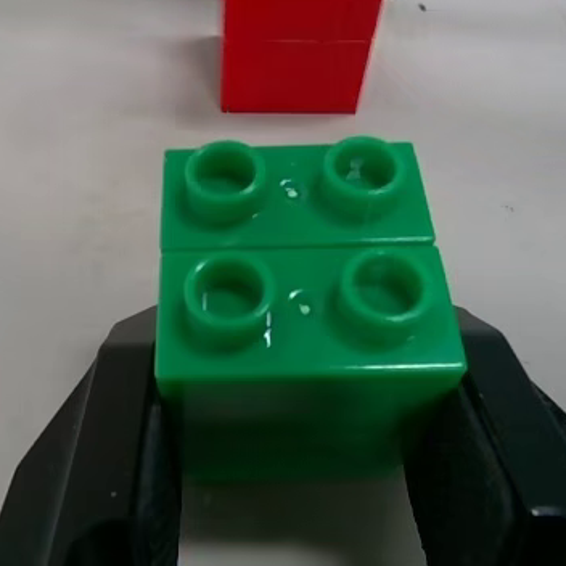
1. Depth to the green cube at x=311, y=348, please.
about 71 mm
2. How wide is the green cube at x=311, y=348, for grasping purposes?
about 34 mm
